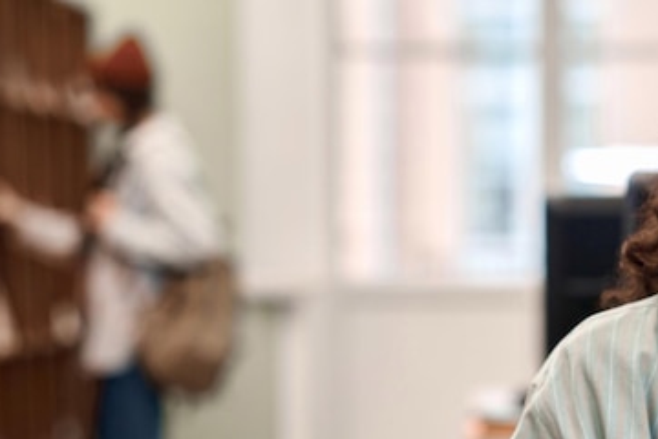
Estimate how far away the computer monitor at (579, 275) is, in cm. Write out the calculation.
Edges: (549, 198), (549, 353)
Physical size ≈ 26.5 cm
Size in pixels = 353 - 198 = 155 px
Focal length ≈ 2440 px
Depth = focal length × physical size / size in pixels = 2440 × 26.5 / 155 = 417.2 cm
